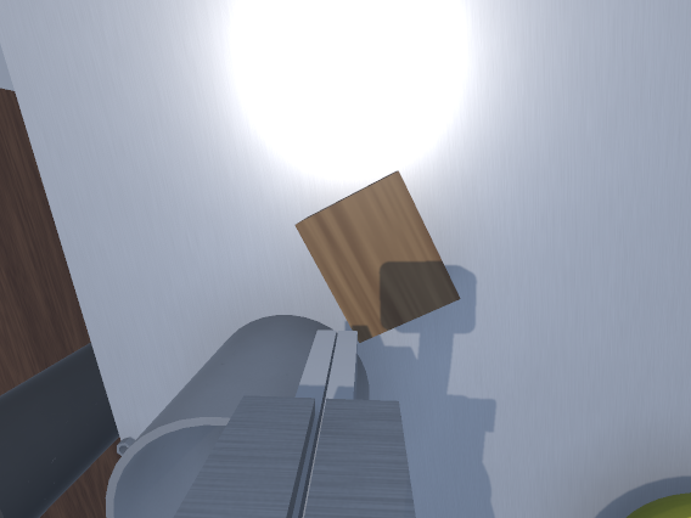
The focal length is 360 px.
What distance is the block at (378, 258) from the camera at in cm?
15.5cm
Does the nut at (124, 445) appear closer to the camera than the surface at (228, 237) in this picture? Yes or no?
no
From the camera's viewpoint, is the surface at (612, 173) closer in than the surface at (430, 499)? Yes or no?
yes
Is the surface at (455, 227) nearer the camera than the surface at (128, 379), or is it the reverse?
the surface at (455, 227)
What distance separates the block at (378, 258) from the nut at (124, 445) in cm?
20.2cm
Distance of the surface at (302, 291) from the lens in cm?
19.0cm
